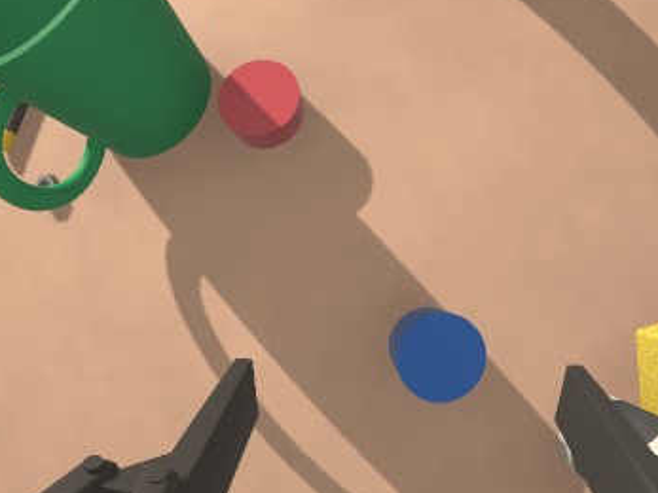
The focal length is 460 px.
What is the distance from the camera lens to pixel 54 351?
21.0 centimetres

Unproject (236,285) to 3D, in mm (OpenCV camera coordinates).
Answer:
(-43, 17, 208)

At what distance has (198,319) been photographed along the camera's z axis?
0.208 m

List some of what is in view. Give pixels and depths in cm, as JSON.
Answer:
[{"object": "cylinder", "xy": [437, 353], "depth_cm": 16.7}, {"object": "mug", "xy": [84, 55], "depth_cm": 12.0}]

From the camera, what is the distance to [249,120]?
192 mm

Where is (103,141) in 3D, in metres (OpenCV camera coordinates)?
(-0.100, -0.048, 0.184)

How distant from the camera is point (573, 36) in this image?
0.692 feet

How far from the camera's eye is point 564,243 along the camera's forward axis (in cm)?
20.3

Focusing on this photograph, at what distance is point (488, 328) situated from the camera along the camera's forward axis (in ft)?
0.662

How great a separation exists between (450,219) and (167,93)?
136 mm

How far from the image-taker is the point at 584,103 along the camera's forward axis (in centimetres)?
20.8

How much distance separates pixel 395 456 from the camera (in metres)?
0.199
